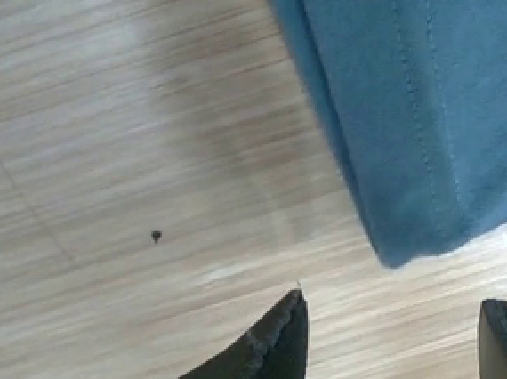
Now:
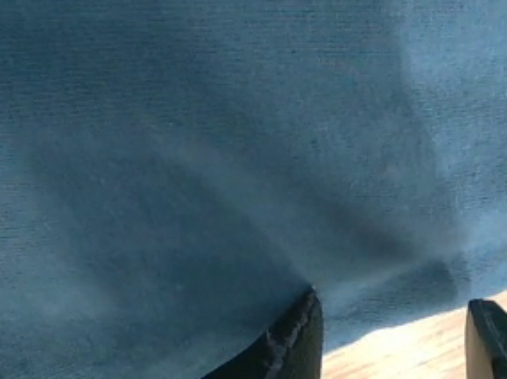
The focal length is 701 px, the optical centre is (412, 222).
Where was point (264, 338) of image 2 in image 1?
on the gripper
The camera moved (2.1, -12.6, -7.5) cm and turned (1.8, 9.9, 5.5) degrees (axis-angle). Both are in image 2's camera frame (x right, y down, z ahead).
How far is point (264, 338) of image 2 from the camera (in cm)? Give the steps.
Match in image 1: it moves with the camera, so can't triangulate
Depth ≈ 11.4 cm
